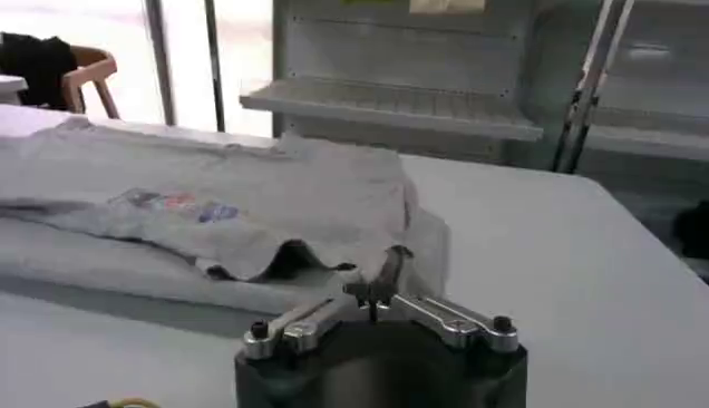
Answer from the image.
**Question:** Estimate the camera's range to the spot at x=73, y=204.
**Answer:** ~35.1 cm.

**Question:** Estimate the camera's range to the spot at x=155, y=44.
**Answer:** ~175.0 cm.

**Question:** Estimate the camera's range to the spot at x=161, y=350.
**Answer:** ~22.5 cm.

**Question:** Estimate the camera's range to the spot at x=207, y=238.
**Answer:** ~29.8 cm.

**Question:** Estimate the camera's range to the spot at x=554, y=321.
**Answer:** ~26.9 cm.

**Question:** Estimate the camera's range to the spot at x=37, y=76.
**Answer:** ~161.1 cm.

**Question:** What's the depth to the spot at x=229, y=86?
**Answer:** ~175.0 cm.

